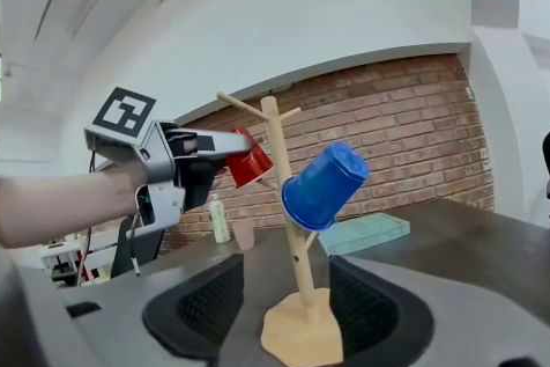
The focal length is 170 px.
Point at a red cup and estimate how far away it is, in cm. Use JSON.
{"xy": [251, 167], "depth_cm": 22.4}
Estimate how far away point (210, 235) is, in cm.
86.1
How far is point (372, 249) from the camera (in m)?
0.406
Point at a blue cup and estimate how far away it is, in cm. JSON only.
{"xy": [312, 197], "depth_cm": 16.5}
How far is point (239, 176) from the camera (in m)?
0.228
